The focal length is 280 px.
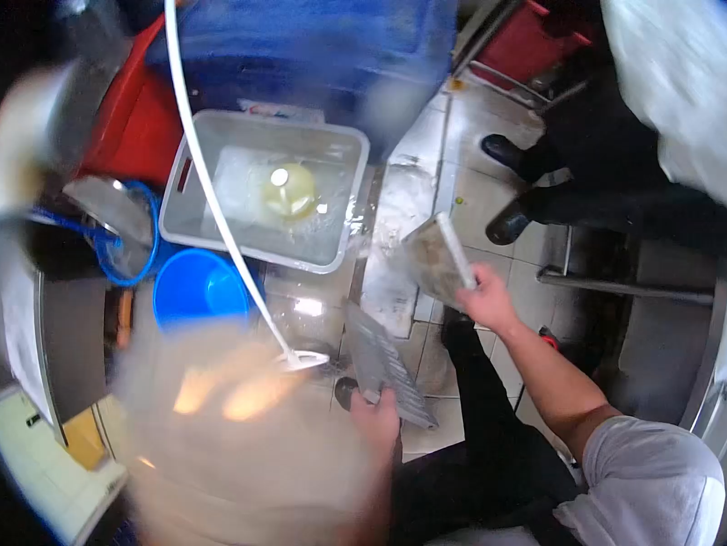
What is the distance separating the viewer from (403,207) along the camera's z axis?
0.991 meters

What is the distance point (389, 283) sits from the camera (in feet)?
3.238

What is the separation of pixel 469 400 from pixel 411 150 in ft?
2.866

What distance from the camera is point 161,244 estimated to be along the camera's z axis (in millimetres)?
622

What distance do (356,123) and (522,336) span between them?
0.574m

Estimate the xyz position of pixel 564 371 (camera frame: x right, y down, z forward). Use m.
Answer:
(0.300, 0.153, 0.325)

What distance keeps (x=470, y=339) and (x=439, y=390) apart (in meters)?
0.492

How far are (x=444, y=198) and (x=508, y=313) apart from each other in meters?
0.679

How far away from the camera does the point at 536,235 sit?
97.4 cm

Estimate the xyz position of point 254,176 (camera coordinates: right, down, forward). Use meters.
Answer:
(-0.365, -0.312, 0.837)

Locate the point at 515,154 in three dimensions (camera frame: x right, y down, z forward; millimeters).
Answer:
(589, -468, 911)

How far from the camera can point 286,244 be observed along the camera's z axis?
865 mm

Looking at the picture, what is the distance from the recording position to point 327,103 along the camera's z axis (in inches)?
20.67

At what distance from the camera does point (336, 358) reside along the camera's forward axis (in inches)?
35.50

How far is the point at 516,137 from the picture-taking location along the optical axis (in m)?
0.926

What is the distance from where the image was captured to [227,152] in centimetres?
81.9

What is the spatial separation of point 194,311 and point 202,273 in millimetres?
164

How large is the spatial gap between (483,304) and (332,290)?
62.9 cm
